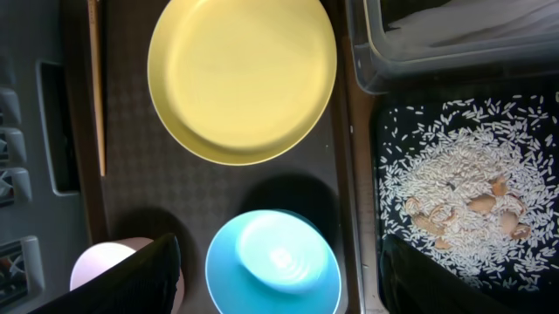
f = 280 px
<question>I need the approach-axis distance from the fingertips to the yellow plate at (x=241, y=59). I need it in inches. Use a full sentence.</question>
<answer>The forward distance from the fingertips along the tool axis to the yellow plate at (x=241, y=59) is 9 in.</answer>
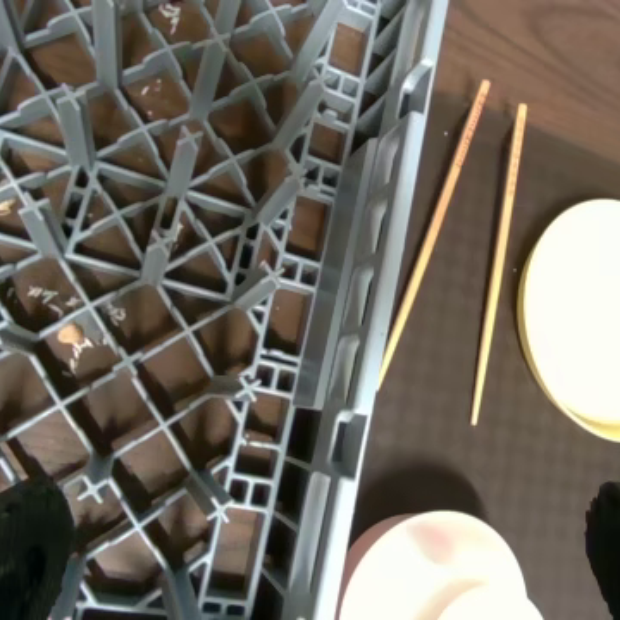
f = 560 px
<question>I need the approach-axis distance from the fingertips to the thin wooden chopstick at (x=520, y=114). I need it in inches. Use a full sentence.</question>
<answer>The forward distance from the fingertips along the tool axis to the thin wooden chopstick at (x=520, y=114) is 15 in.</answer>
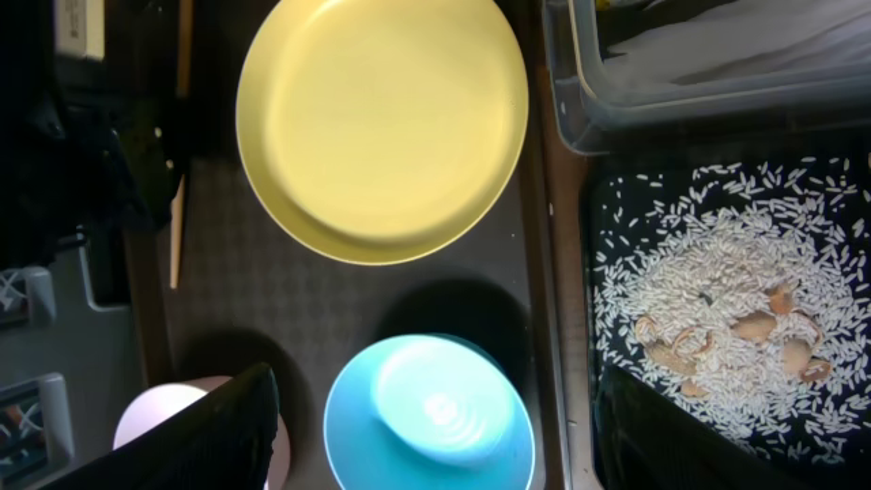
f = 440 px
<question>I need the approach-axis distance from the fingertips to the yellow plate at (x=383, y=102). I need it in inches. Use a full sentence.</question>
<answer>The forward distance from the fingertips along the tool axis to the yellow plate at (x=383, y=102) is 9 in.</answer>
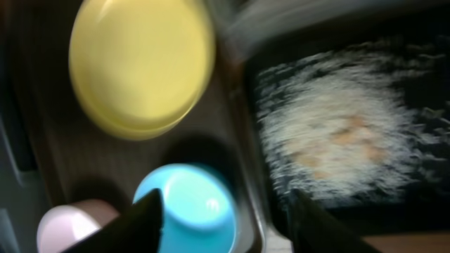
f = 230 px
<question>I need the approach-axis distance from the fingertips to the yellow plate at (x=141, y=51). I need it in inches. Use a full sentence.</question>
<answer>The forward distance from the fingertips along the tool axis to the yellow plate at (x=141, y=51) is 9 in.</answer>
